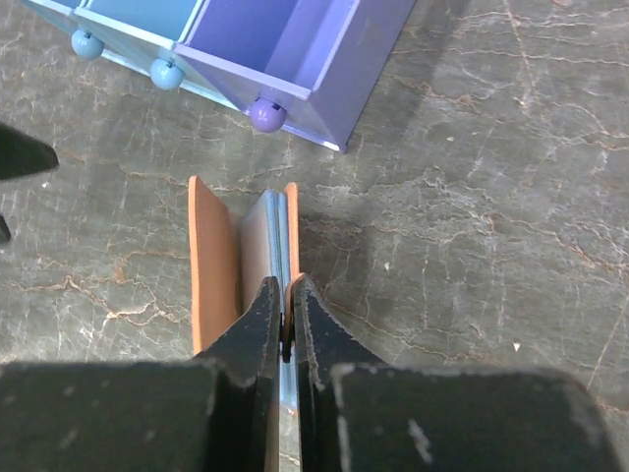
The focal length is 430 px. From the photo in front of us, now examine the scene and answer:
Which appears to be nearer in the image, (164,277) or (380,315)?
(380,315)

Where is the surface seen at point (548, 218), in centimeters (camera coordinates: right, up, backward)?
(11.3, 0.8, -21.0)

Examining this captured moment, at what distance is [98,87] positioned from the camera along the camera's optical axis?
0.314 meters

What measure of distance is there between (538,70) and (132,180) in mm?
256

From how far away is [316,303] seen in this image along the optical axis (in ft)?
0.388

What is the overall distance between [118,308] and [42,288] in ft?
0.241

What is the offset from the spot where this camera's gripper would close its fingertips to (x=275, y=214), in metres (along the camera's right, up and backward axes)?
(-0.008, 0.027, -0.041)

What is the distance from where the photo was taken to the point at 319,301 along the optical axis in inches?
4.76

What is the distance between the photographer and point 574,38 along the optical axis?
8.57 inches

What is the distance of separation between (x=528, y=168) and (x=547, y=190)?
0.046 ft

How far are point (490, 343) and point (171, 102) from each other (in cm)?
24.8

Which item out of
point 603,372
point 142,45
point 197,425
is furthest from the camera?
point 142,45

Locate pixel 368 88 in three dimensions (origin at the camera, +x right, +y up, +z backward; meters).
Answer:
(0.029, 0.081, -0.236)

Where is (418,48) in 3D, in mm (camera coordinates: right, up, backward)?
(58, 105, -242)

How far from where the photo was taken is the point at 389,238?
23.2 centimetres

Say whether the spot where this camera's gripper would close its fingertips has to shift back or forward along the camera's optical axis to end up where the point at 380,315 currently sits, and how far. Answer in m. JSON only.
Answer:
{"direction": "forward", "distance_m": 0.078}

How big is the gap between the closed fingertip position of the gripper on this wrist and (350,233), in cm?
9.6

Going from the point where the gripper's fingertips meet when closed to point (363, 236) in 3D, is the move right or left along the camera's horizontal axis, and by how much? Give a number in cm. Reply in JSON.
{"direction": "right", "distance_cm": 3.6}

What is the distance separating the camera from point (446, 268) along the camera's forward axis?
221 mm

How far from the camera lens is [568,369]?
0.651ft

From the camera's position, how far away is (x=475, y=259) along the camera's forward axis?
0.217 meters

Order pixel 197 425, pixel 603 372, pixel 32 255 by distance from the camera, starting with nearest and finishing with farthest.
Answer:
pixel 197 425 → pixel 603 372 → pixel 32 255

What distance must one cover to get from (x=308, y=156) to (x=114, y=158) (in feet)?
0.486

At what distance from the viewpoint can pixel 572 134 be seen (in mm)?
212

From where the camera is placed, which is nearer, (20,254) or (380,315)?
(380,315)

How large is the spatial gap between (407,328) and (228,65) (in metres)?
0.155

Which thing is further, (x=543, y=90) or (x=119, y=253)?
(x=119, y=253)
